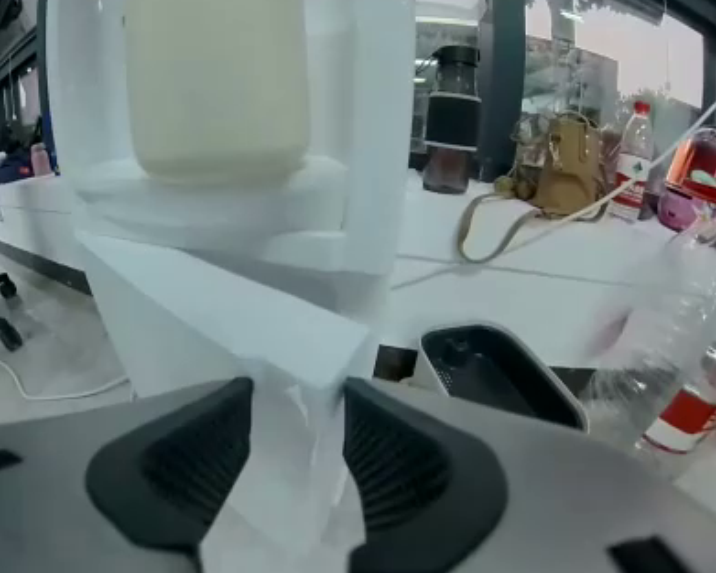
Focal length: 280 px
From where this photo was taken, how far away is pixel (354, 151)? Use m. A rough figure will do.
In this image, the depth of pixel (354, 151) is roughly 0.12 meters.
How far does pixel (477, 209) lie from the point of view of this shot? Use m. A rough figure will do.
Pixel (477, 209) has a depth from the camera of 0.41 meters.
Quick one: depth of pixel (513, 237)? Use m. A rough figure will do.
Seen from the camera, pixel (513, 237) lies at a depth of 0.42 meters.
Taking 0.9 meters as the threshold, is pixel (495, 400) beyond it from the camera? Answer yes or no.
No
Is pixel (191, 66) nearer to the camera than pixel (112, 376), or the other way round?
Of pixel (112, 376) and pixel (191, 66), the one in front from the camera's view is pixel (191, 66).
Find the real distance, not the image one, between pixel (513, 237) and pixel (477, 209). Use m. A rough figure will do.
The segment joining pixel (513, 237) and pixel (477, 209) has a length of 0.07 meters.
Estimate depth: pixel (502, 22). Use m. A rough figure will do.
The depth at pixel (502, 22) is 0.42 meters.
